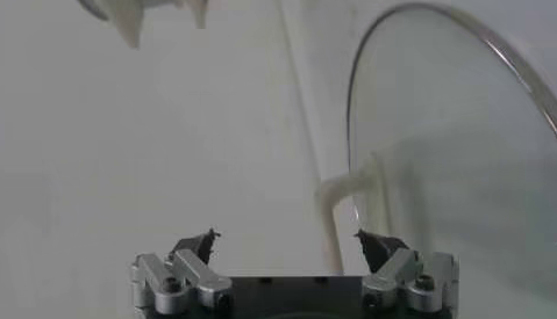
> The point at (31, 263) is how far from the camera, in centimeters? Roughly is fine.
55 centimeters.
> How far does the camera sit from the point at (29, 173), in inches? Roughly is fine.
22 inches.
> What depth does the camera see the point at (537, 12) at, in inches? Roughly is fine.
6 inches.
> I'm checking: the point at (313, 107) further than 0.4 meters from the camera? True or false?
True.
